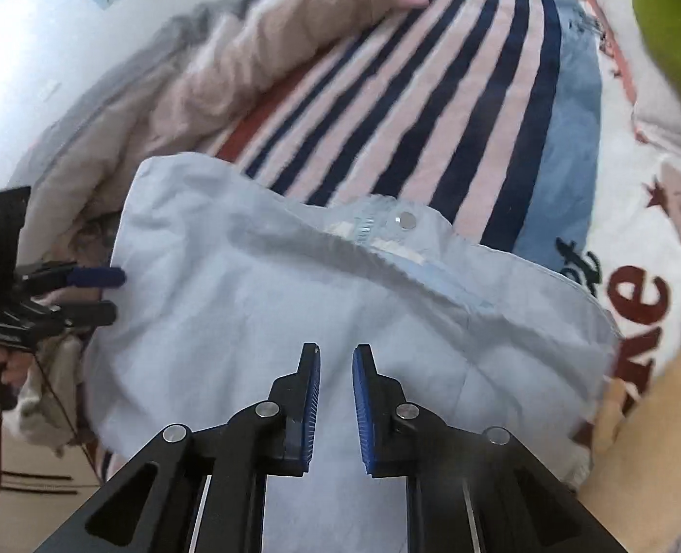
**Can you see whether point 356,138 or the beige quilt at 222,71 is farther from the camera?**
The beige quilt at 222,71 is more distant.

**What's the spatial distance between point 341,114 and the beige quilt at 222,71?**
Looks like 25.7cm.

**Point 426,203 vs point 347,165, which is nearer the lens?**
Point 426,203 is closer.

